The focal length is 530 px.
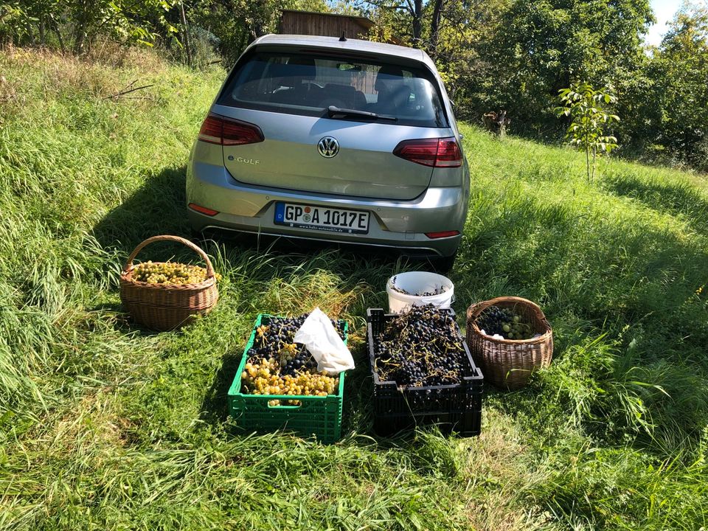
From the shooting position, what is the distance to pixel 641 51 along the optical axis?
25.8 metres

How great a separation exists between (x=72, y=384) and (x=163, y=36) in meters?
15.1

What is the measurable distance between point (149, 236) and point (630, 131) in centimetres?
2810

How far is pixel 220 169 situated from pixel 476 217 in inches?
113

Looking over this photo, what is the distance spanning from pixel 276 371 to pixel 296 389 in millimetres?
190

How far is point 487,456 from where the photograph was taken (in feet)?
8.82

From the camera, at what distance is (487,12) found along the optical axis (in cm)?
1916

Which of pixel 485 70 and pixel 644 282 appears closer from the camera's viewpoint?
pixel 644 282

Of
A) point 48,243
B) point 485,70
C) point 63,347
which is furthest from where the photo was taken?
point 485,70

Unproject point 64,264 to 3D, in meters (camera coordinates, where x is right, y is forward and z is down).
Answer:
(-2.05, 3.76, -0.01)

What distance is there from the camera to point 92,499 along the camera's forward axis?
2.21 metres

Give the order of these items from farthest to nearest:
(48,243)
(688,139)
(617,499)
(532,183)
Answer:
(688,139) → (532,183) → (48,243) → (617,499)

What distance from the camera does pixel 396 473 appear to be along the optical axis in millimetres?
2521

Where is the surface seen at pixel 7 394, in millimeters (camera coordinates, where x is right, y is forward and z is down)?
(-1781, 2729, 666)

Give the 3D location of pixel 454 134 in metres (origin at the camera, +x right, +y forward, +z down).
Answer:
(0.74, 3.88, -0.96)

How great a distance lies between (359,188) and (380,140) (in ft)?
1.16

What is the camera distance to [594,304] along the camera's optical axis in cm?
434

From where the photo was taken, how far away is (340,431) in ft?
8.82

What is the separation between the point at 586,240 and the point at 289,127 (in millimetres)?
3644

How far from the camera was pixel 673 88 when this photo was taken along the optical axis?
23812 mm

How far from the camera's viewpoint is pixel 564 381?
10.2 feet

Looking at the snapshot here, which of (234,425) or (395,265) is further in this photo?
(395,265)

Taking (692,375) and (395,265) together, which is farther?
(395,265)
